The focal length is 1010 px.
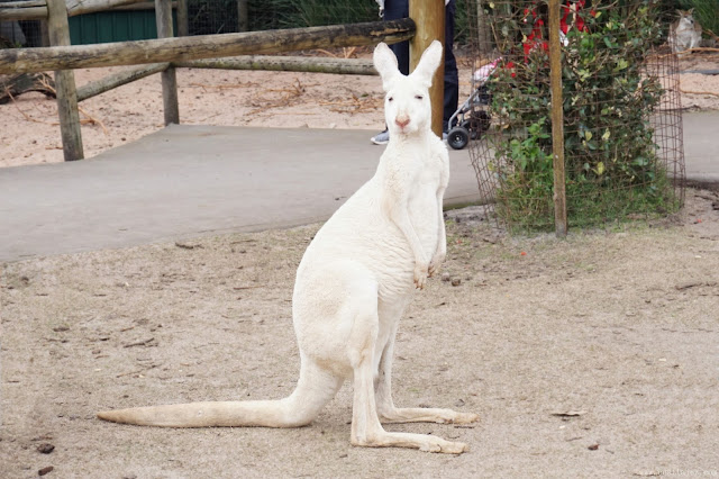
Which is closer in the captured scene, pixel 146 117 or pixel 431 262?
pixel 431 262

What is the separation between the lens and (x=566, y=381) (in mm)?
3764

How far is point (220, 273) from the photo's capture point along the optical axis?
5098 millimetres

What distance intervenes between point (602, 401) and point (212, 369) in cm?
151

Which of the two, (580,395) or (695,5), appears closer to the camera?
(580,395)

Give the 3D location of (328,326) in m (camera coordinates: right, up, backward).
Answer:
(-0.10, -0.27, -3.14)

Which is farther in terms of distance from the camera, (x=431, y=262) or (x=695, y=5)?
(x=695, y=5)

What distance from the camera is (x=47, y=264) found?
16.2 ft

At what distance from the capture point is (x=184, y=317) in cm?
457

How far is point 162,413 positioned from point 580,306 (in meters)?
2.08

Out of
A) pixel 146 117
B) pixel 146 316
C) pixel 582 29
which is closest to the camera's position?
pixel 146 316

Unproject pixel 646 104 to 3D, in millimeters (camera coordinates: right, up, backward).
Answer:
(1601, 755, -5637)

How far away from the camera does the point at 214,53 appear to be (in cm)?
558

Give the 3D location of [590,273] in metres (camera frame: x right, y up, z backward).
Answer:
(1.14, -0.17, -4.99)

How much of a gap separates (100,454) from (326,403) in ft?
2.42

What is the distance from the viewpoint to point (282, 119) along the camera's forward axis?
9.90 metres

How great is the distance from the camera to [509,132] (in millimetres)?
5723

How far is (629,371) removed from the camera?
3.83 meters

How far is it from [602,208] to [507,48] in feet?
3.39

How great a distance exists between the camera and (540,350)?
13.5ft

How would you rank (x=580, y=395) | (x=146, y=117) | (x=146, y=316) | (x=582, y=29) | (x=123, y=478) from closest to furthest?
(x=123, y=478) → (x=580, y=395) → (x=146, y=316) → (x=582, y=29) → (x=146, y=117)

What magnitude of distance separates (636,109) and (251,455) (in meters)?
3.40

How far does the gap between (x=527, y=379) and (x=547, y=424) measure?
44 centimetres
